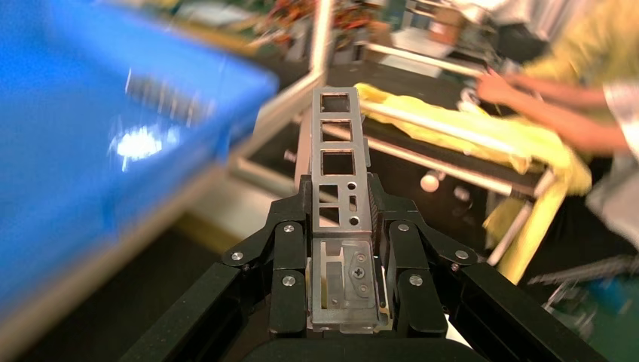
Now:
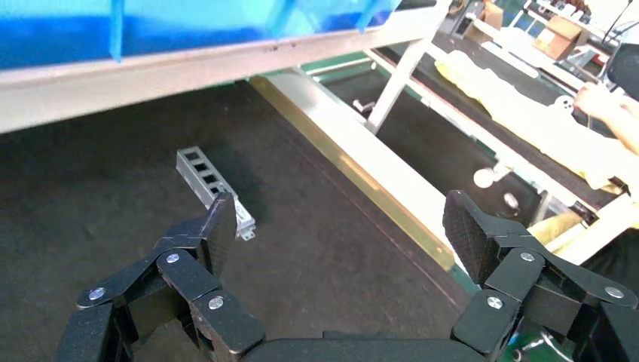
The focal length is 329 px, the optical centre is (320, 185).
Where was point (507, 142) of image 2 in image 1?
[432, 155]
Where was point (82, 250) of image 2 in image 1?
out of view
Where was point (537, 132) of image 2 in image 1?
[454, 138]
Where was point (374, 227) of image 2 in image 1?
hidden
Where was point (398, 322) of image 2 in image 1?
out of view
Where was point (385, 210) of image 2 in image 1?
hidden
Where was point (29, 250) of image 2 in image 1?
out of view
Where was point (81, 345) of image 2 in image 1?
on the gripper
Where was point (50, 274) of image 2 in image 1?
out of view
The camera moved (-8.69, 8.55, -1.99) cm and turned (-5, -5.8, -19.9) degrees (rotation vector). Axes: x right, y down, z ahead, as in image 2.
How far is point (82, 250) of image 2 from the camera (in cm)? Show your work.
Match in image 1: out of view, so can't triangulate
Depth by eye ≈ 30.0 cm
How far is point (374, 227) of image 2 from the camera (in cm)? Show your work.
Match in image 1: hidden, so can't triangulate
Depth by eye ≈ 46.0 cm
